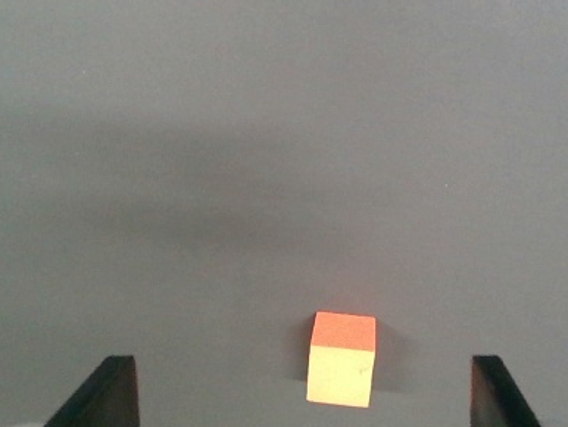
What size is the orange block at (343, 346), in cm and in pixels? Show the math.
Physical size ~ 8.4 cm
Edge pixels: (337, 403), (347, 314)
Size in pixels = sqrt((347 - 337)**2 + (403 - 314)**2) = 90 px
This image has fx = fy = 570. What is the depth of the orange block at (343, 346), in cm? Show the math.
Distance from the camera = focal length * physical size / size in pixels = 570 * 8.4 / 90 = 53.2 cm
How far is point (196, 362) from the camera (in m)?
0.609
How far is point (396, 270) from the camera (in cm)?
56.1
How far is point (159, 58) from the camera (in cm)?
51.9
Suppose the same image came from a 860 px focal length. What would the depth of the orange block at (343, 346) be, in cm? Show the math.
Distance from the camera = focal length * physical size / size in pixels = 860 * 8.4 / 90 = 80.3 cm
